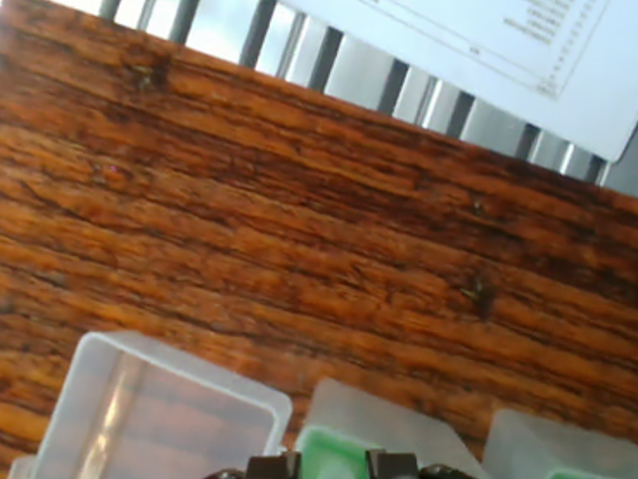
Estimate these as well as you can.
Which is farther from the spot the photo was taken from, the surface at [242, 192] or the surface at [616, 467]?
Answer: the surface at [242, 192]
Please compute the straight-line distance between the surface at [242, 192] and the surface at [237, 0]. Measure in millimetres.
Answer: 105 mm
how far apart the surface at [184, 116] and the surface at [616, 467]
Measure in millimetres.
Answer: 279 mm
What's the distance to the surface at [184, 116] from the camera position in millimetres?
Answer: 432 mm
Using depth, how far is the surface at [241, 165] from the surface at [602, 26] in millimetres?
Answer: 211 mm
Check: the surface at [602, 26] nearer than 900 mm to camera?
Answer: yes
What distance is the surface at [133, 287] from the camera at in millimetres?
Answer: 433 mm
